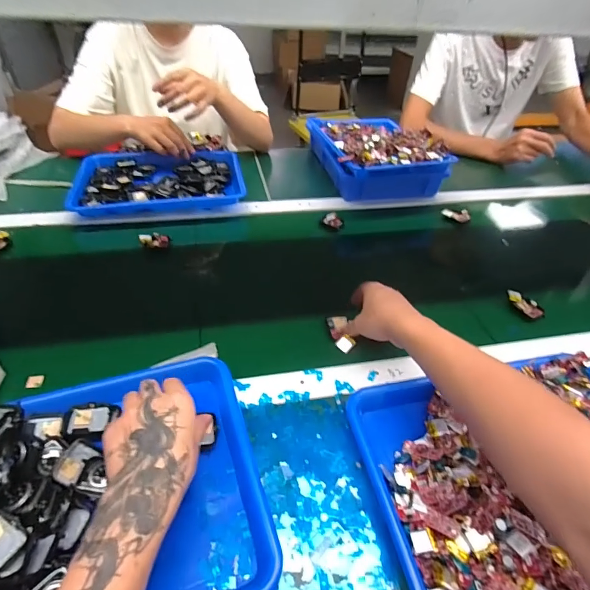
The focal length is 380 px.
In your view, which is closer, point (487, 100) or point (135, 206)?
point (135, 206)

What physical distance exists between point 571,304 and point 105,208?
1.327 m

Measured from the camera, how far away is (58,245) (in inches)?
28.03

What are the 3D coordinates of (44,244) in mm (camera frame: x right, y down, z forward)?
(-455, -91, 693)

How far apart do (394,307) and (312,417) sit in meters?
0.157

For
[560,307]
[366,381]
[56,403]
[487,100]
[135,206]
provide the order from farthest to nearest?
[560,307], [487,100], [135,206], [366,381], [56,403]

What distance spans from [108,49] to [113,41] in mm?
20

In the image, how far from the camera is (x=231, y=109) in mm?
831

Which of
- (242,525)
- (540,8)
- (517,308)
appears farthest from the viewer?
(517,308)

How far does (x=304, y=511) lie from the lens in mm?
367

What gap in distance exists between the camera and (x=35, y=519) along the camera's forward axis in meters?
0.319

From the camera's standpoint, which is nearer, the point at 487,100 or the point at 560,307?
the point at 487,100

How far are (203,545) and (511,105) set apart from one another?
131.6 cm

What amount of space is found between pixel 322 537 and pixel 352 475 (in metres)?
0.067

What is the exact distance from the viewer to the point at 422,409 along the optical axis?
44.2cm

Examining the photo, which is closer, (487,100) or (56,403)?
(56,403)

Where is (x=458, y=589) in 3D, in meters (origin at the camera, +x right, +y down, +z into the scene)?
(0.134, 0.241, 0.313)

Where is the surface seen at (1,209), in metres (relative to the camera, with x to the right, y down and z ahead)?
(-0.547, -0.160, 0.712)

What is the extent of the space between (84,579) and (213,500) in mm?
141

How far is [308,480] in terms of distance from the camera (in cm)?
38.8

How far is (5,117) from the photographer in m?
0.824

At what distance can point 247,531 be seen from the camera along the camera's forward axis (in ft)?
1.148

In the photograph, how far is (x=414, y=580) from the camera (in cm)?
31.7
